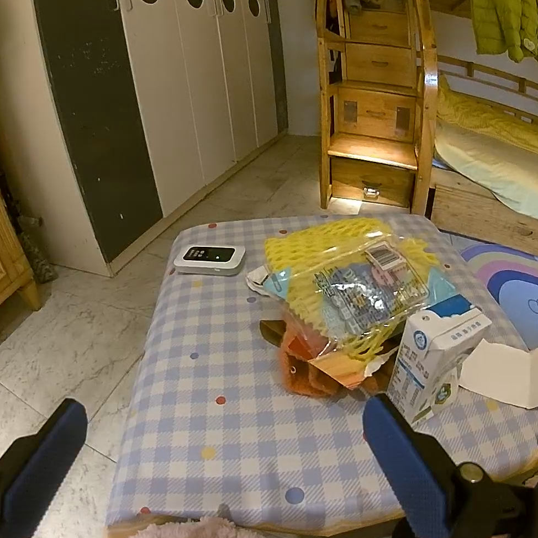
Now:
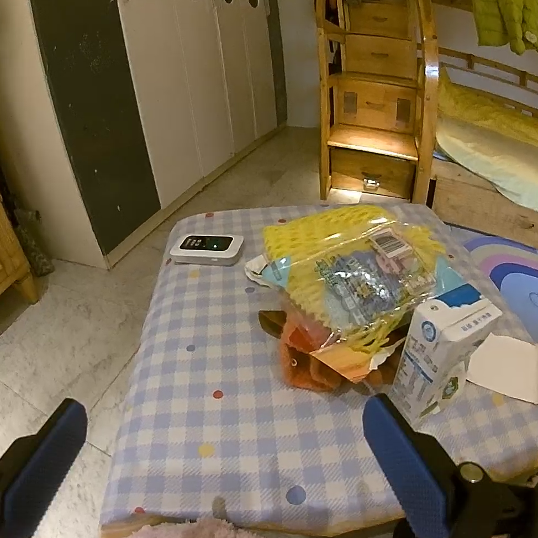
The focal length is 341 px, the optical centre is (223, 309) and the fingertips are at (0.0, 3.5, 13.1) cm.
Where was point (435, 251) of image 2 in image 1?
[429, 262]
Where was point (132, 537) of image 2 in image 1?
[138, 536]
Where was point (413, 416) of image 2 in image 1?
[407, 421]
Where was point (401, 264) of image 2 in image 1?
[395, 276]
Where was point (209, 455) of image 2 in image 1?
[211, 458]
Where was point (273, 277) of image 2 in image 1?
[273, 287]
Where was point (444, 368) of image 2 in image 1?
[436, 375]
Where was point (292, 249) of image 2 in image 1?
[292, 261]
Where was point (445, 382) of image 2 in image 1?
[438, 388]
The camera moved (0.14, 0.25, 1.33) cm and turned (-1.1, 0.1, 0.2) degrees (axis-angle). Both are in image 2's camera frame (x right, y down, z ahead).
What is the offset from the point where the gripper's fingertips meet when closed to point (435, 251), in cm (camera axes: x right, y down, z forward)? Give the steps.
Match in image 1: (429, 262)
Lens distortion: too large to triangulate
Depth ≈ 23.9 cm
Right of the camera ≈ 17.5 cm
Down from the camera ≈ -4.8 cm
From the fingertips = (right, down, depth) - fingertips = (17.5, -4.8, 23.9) - (0.0, 3.5, 13.1) = (17.5, -8.3, 10.8) cm
Would the fingertips close on that exact spot? no
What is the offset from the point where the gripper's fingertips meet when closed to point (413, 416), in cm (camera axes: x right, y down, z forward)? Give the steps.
Match in image 1: (407, 421)
Lens distortion: too large to triangulate
Depth ≈ 23.1 cm
Right of the camera ≈ 15.1 cm
Down from the camera ≈ 8.5 cm
From the fingertips = (right, down, depth) - fingertips = (15.1, 8.5, 23.1) - (0.0, 3.5, 13.1) = (15.1, 5.0, 10.0) cm
Would the fingertips close on that exact spot? no
